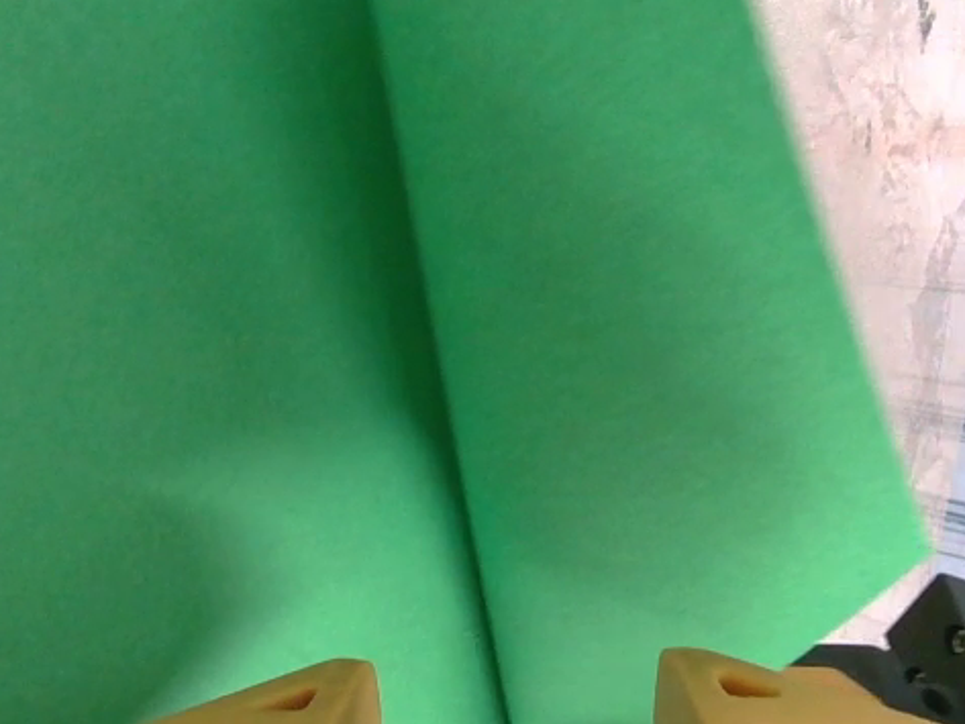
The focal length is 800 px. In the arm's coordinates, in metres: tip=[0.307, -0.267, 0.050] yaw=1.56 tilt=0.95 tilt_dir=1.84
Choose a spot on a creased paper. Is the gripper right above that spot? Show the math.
Creased paper: pixel (268, 280)
Spot straight below the gripper: (320, 603)
Offset right in the picture ≈ -0.006 m
Offset up in the picture ≈ 0.047 m
Picture right, in the arm's axes = (cos(yaw), sin(yaw)) = (cos(1.56), sin(1.56)) = (0.011, 1.000)
Picture up, in the arm's axes = (-sin(yaw), cos(yaw)) = (-1.000, 0.011)
Move = offset right × picture right + offset up × picture up = -0.006 × (0.011, 1.000) + 0.047 × (-1.000, 0.011) = (-0.047, -0.005) m
New position = tip + move = (0.307, -0.267) + (-0.047, -0.005) = (0.260, -0.272) m
Length of the move = √((-0.047)² + (-0.005)²) = 0.047 m
Lined up (within 0.02 m)? 0.047 ≥ 0.02, so no
